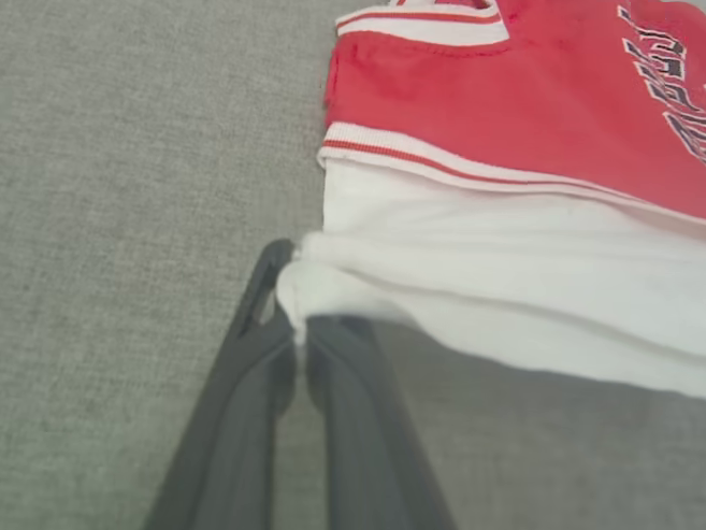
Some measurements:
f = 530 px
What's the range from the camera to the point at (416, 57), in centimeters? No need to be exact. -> Roughly 24 cm from the viewpoint.
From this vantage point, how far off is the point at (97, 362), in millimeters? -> It's 131 mm away.
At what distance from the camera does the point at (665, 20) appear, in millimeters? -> 341 mm, roughly.
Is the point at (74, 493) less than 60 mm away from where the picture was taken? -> nope
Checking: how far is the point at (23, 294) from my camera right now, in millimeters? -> Somewhere near 135 mm.
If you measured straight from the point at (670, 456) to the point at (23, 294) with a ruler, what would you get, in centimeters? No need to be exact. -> approx 19 cm
